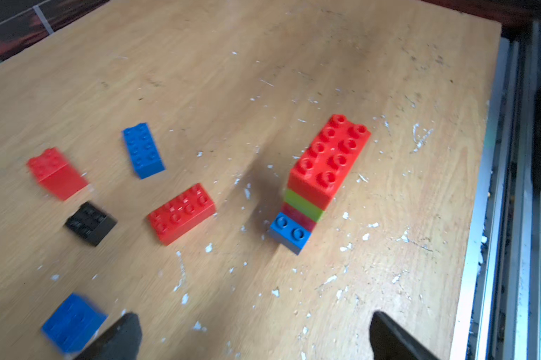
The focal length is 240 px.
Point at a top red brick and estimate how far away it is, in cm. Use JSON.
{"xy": [322, 168], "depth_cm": 15.5}
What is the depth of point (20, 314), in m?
0.21
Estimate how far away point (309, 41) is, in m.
0.42
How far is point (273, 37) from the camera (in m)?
0.42
